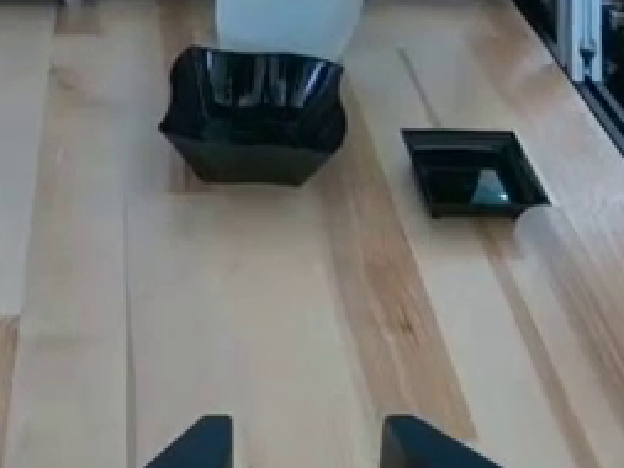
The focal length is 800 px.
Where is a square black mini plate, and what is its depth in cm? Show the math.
Pixel: (477, 178)
Edge pixels: (416, 173), (532, 170)
Size in pixels = √((532 − 416)² + (173 − 170)²) = 116 px
Actual size ≈ 5.8 cm
Depth = focal length × actual size ÷ size in pixels = 800 × 5.8 ÷ 116 = 40.0 cm
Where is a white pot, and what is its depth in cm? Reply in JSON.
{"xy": [279, 16], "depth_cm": 42.9}
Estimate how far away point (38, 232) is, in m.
0.370
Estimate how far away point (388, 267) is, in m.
0.369
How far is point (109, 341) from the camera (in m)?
0.328
